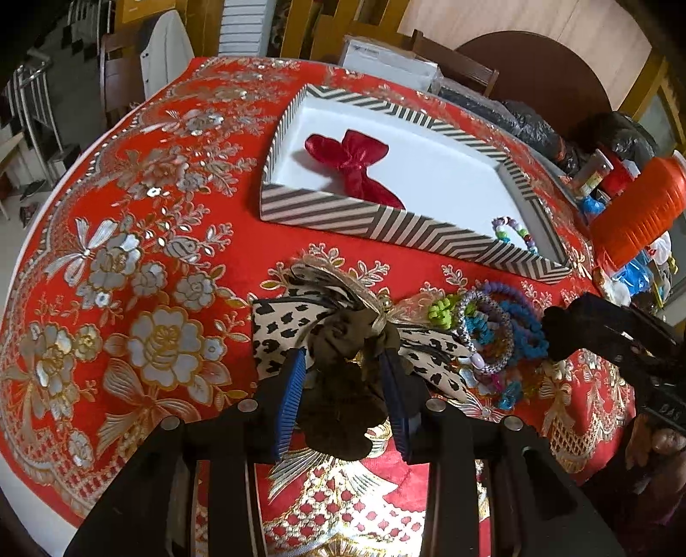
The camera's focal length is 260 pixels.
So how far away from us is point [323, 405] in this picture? About 12.0 cm
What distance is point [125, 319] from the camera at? About 12.3 cm
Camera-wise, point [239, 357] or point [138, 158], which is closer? Point [239, 357]
